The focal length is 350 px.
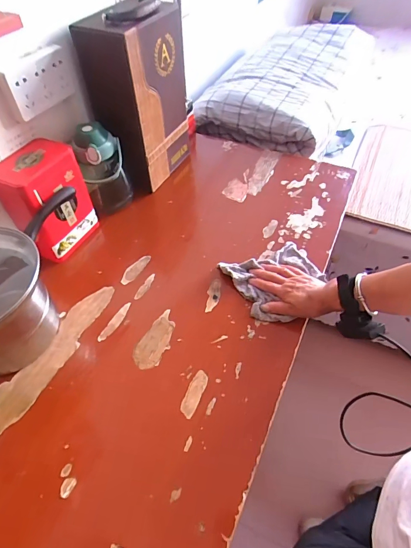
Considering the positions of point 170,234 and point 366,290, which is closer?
point 366,290

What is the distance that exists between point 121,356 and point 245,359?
0.691ft

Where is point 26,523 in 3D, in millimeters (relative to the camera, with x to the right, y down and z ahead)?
(-232, 323, 452)

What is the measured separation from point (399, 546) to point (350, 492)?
2.657 ft

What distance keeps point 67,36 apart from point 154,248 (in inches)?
16.61

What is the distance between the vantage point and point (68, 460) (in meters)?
0.494

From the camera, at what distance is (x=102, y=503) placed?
462mm

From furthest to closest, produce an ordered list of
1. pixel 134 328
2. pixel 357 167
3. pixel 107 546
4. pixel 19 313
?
pixel 357 167
pixel 134 328
pixel 19 313
pixel 107 546

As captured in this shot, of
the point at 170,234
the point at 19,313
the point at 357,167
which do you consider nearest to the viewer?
the point at 19,313

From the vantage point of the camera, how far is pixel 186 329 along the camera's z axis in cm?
62.4

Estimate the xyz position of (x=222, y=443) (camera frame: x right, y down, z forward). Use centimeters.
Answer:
(2.4, 24.3, 49.9)

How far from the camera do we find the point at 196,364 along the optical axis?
0.577m

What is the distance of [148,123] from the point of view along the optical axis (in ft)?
2.416

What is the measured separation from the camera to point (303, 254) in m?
0.703

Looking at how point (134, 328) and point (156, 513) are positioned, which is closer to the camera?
point (156, 513)

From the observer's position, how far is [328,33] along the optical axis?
1.137m

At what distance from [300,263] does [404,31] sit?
5.356 feet

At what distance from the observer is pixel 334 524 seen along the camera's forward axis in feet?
2.457

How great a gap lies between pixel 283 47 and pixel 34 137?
34.94 inches

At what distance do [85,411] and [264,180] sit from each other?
0.653m

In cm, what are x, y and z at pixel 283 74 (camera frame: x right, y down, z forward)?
(23.6, -60.2, 103.5)

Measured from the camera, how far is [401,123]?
1.301 meters

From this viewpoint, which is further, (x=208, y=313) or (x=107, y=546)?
(x=208, y=313)
